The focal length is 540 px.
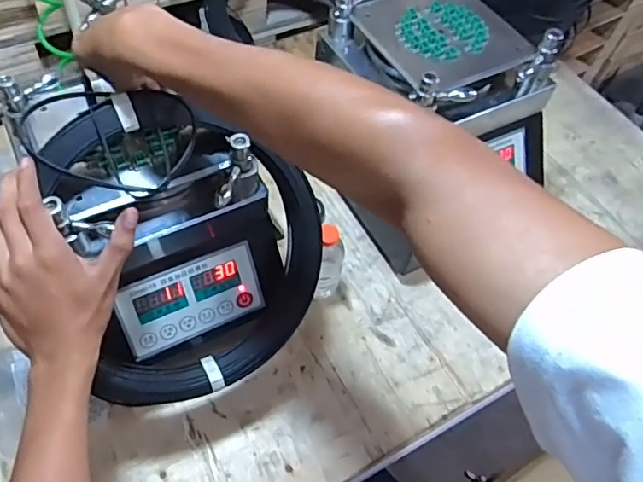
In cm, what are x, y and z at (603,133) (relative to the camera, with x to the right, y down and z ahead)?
(50.8, -19.4, 99.4)

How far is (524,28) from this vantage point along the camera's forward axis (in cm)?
87.2

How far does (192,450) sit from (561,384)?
0.504 metres

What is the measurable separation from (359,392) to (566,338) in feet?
1.596

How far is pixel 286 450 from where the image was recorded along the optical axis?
63.7 cm

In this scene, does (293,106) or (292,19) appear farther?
(292,19)

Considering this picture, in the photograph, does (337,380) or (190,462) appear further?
(337,380)

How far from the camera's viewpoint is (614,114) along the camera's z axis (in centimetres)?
101.6

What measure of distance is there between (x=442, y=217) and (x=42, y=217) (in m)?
0.326

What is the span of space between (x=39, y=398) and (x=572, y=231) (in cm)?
39.8

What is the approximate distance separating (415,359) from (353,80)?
48.5 cm

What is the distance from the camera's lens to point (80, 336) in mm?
440

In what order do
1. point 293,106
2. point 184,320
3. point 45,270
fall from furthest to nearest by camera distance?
point 184,320 → point 45,270 → point 293,106

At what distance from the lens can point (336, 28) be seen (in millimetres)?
685

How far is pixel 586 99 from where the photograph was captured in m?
1.036

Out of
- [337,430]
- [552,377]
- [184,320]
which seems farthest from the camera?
[337,430]

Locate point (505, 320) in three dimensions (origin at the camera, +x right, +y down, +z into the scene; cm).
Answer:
(8.6, 3.7, 25.5)

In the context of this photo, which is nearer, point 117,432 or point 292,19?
point 117,432

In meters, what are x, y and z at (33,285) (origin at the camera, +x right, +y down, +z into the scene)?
(-0.235, 0.036, 0.426)

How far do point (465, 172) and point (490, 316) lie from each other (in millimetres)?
75

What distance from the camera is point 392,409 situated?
0.677 metres

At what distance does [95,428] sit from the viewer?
0.620 m

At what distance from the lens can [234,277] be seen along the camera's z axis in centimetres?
58.5
